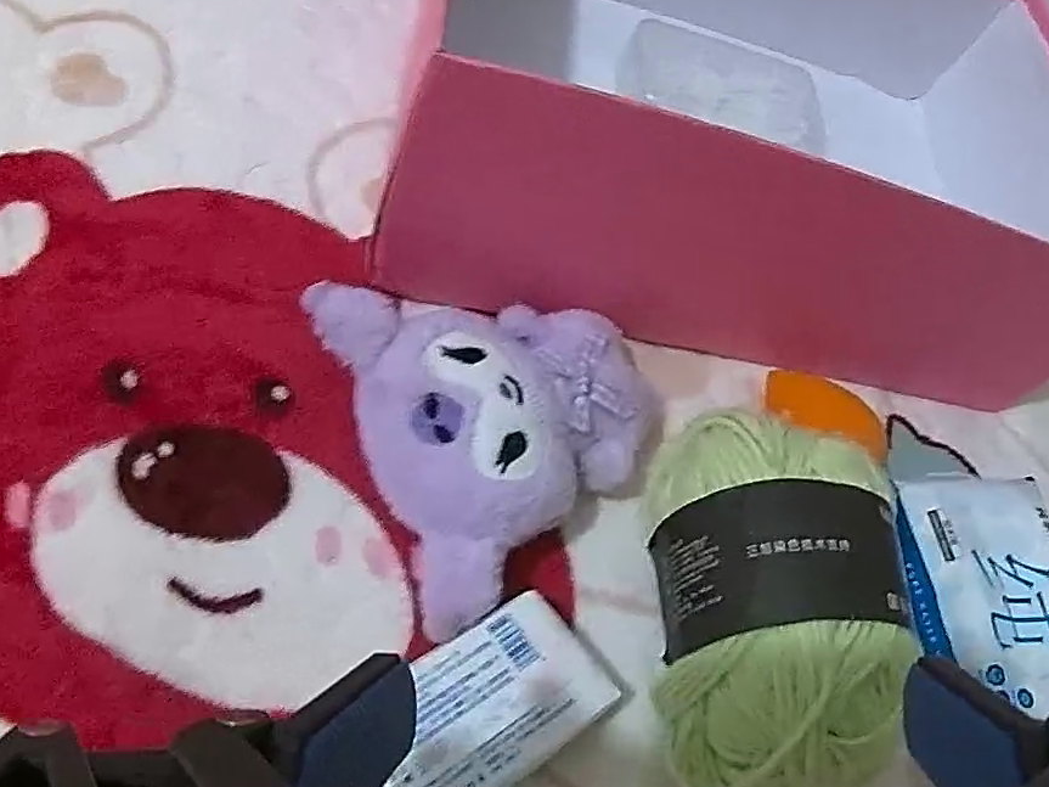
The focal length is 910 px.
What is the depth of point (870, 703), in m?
0.228
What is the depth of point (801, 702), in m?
0.219
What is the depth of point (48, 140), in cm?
26.0
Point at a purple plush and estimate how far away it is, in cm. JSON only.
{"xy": [496, 425], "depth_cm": 25.2}
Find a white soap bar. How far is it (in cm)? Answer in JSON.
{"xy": [496, 723], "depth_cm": 23.0}
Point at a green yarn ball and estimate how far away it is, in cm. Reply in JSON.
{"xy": [776, 607], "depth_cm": 22.9}
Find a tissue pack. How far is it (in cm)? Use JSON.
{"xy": [1007, 607], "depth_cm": 31.5}
